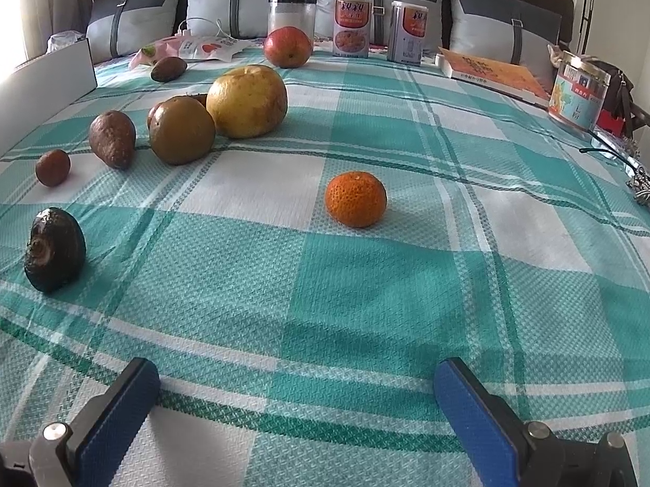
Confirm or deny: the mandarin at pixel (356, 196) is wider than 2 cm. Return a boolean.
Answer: true
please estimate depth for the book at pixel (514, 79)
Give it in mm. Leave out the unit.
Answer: 412
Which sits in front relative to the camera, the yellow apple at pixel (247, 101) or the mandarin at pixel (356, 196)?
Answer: mandarin
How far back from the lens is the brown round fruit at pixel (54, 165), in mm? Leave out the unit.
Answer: 197
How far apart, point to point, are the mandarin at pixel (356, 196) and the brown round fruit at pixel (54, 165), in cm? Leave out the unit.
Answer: 23.1
